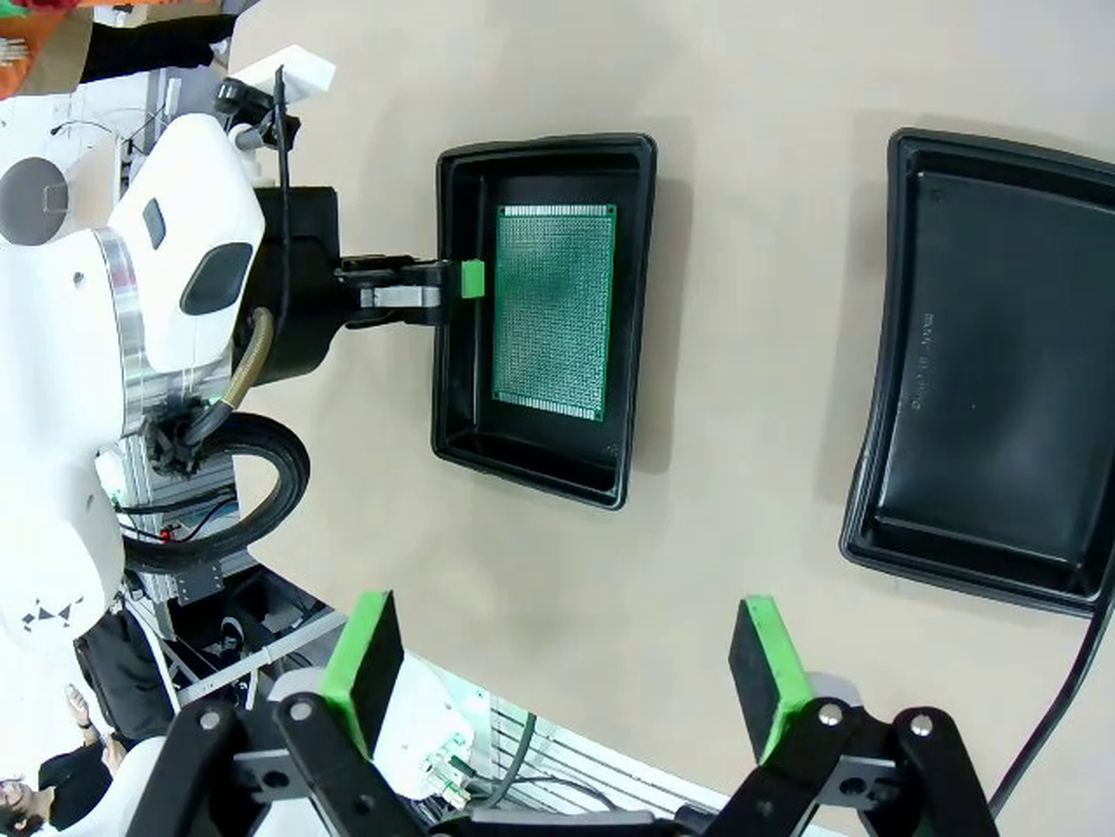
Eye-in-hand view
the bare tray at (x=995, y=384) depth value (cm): 23
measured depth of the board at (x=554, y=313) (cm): 35
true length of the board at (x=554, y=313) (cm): 12
